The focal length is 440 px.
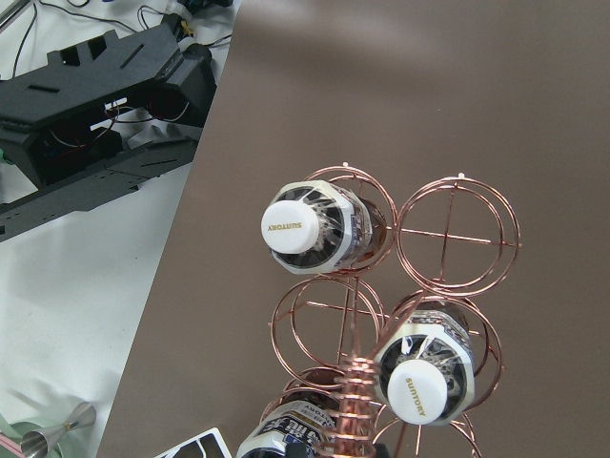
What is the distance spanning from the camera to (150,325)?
611 millimetres

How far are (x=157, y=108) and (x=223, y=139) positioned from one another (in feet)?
0.448

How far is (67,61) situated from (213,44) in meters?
0.212

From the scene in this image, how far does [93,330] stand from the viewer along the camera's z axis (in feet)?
2.427

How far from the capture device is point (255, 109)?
1.914ft

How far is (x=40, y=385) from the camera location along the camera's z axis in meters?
0.758

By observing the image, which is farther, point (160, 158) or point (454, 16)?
point (160, 158)

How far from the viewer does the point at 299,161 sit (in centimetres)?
57.5

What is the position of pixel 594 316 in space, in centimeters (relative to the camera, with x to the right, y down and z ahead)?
(33.9, 10.0, 51.9)

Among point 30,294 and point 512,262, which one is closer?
point 512,262

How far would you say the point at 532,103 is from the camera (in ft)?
1.738

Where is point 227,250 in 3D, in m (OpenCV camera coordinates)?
(-0.104, 0.025, 0.592)

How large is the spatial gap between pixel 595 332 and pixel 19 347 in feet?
2.869

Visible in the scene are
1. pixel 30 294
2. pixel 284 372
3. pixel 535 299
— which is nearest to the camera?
pixel 535 299

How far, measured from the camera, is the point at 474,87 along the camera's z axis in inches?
21.28

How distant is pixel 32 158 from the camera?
1.832 ft

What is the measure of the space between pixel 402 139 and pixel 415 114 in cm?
3.4

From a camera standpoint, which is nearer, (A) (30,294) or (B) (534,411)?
(B) (534,411)

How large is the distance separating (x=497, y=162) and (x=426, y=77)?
136 mm

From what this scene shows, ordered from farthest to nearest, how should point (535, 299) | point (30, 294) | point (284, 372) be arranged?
point (30, 294) → point (284, 372) → point (535, 299)

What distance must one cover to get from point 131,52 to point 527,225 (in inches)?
21.76

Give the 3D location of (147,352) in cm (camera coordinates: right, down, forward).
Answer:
(-21.8, 16.7, 61.2)

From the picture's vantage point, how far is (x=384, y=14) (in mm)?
557
